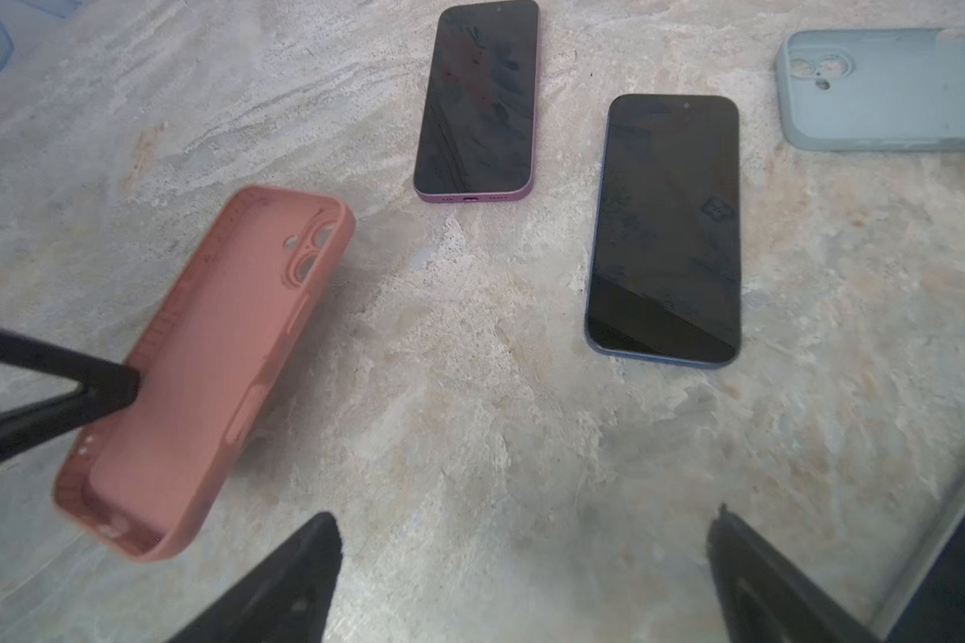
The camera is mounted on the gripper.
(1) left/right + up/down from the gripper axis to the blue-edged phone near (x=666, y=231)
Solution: right: 75 mm and up: 34 mm
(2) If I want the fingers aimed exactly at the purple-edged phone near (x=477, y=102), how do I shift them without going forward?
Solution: left: 26 mm and up: 89 mm
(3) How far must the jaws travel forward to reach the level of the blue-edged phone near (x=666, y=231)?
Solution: 132 mm
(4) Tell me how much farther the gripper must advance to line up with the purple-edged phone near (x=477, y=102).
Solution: 211 mm
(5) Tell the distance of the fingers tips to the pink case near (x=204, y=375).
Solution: 162 mm
